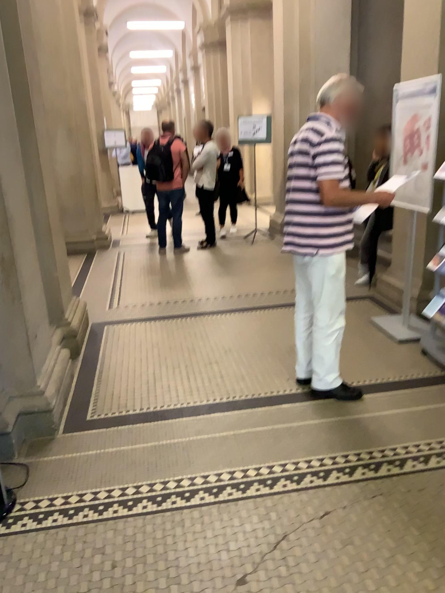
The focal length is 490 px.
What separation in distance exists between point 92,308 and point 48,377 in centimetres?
188

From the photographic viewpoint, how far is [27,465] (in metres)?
2.43

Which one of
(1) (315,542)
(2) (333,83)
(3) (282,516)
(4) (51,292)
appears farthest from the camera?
(4) (51,292)

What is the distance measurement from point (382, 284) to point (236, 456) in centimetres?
268

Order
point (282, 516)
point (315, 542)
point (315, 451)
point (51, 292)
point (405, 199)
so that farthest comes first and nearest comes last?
point (405, 199), point (51, 292), point (315, 451), point (282, 516), point (315, 542)

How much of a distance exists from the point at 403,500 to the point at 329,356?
3.06 feet

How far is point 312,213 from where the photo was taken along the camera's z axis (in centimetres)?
261

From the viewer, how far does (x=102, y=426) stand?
2.77 metres

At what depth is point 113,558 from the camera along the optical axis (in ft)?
6.13

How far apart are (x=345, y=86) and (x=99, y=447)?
91.4 inches

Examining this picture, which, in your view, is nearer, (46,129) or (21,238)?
(21,238)

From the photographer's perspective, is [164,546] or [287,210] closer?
[164,546]

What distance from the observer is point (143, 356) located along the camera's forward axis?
3.63 metres

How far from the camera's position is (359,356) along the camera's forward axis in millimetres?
3420

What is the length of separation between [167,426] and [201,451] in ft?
1.07

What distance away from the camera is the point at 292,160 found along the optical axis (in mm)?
2633

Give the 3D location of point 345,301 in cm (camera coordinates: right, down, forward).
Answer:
(111, 6, 449)

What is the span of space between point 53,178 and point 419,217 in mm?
2722

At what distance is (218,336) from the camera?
3.93 meters

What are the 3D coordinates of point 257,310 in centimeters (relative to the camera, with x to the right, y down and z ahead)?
(31, 14, 445)

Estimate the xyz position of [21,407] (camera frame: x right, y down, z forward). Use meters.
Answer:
(-1.07, 0.60, 2.60)

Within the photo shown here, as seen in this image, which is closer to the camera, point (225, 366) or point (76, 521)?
point (76, 521)

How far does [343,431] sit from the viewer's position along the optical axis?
2600 mm
